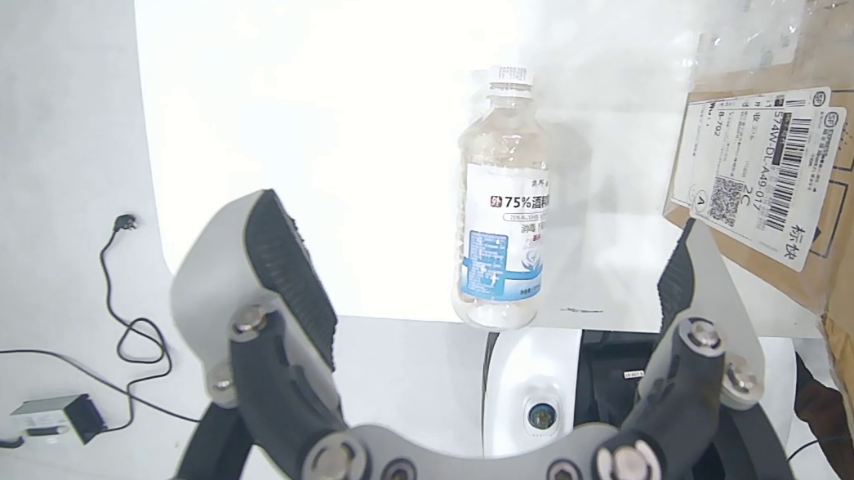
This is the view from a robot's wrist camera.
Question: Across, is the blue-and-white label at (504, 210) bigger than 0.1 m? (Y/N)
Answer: N.

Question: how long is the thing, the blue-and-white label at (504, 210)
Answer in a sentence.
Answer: I'd say 0.088 m.

